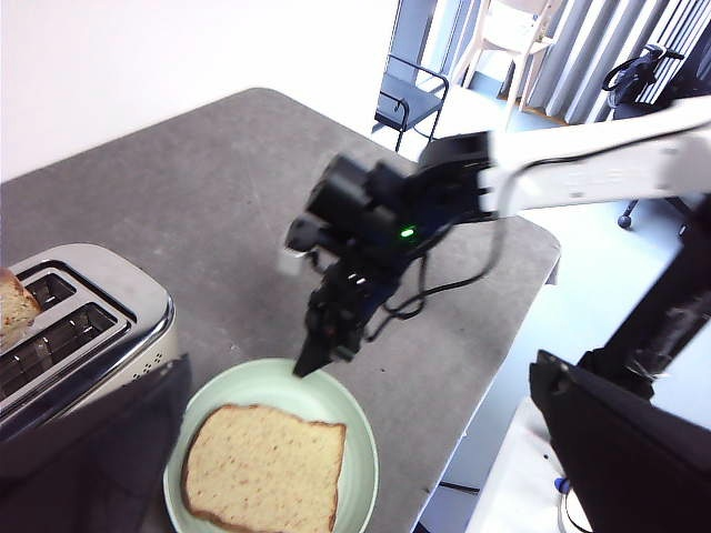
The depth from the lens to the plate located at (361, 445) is 21 inches.
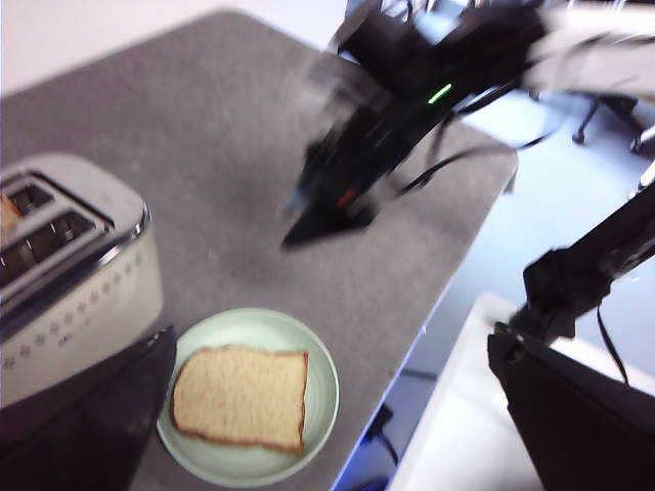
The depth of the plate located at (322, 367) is 22 inches.
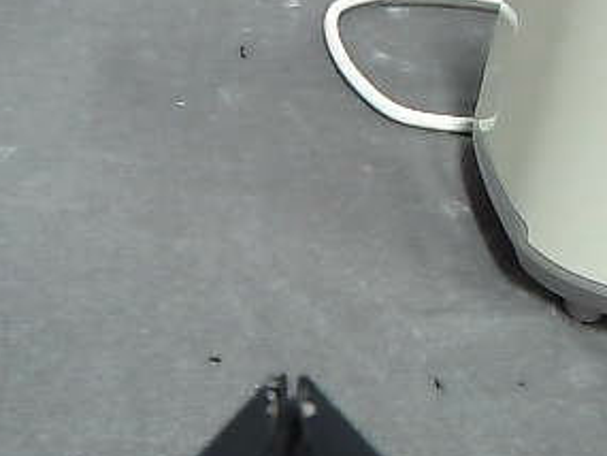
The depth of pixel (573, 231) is 13 inches.
